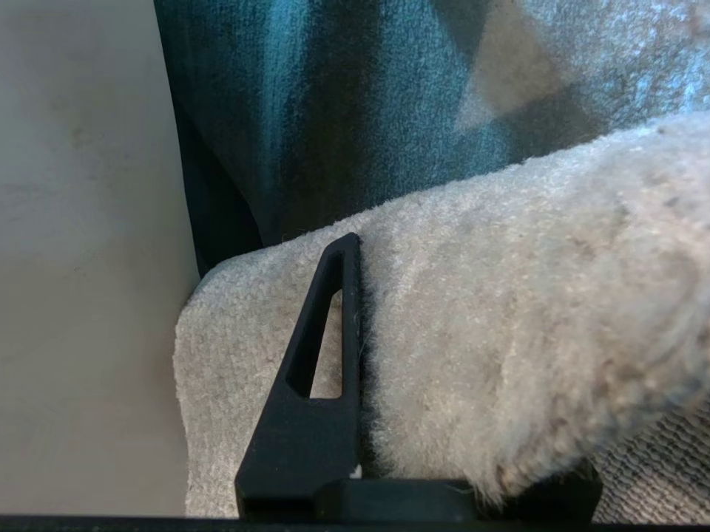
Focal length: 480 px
How far into the scene is the spot at pixel (120, 289), counting from the camera? about 14.7 centimeters
Where along the depth axis is the spot at pixel (361, 129), counting from the camera? about 29.0 centimeters
Does the spot at pixel (552, 104) or the spot at pixel (31, 79) sit farther from the camera? the spot at pixel (552, 104)
What's the depth to the spot at pixel (203, 400)? about 16.6 centimeters
Please determine how far apart the spot at pixel (31, 79) and the spot at pixel (120, 289) are. about 6.7 centimeters
How far does the spot at pixel (61, 292) lie from the point of view of this shot? about 13.4 centimeters
